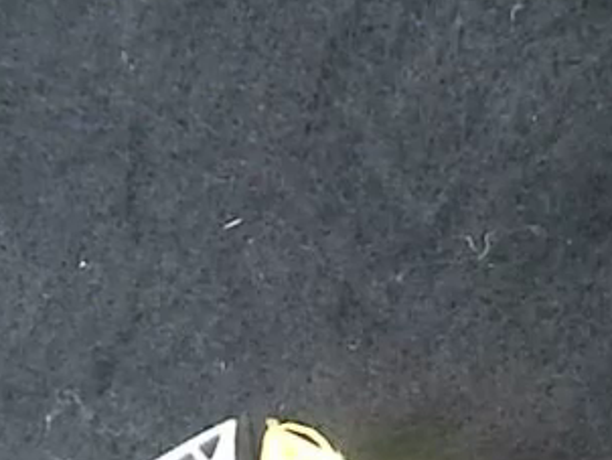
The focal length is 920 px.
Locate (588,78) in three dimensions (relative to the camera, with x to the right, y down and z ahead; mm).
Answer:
(44, -23, 146)

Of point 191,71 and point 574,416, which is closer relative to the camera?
point 574,416

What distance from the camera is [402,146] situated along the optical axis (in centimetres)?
14.9

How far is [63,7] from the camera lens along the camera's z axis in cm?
16.7

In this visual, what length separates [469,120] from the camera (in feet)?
0.486

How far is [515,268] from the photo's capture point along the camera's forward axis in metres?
0.141

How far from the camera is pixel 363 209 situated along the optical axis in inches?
5.83

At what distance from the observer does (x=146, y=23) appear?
0.163 meters

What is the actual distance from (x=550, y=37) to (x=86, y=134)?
79 millimetres

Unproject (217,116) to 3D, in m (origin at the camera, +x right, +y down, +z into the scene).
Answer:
(-0.015, -0.019, 0.157)

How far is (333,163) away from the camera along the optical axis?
15.1cm

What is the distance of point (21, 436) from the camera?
5.89 inches

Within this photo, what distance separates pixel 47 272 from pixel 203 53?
46 mm

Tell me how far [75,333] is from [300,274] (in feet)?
0.129

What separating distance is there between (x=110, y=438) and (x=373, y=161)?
0.062m

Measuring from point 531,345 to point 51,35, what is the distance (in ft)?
0.323

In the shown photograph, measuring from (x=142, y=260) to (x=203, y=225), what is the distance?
0.012 m

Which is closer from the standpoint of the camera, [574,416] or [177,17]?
[574,416]

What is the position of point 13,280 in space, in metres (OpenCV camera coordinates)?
(-0.050, 0.009, 0.157)

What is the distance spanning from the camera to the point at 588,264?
0.458 feet
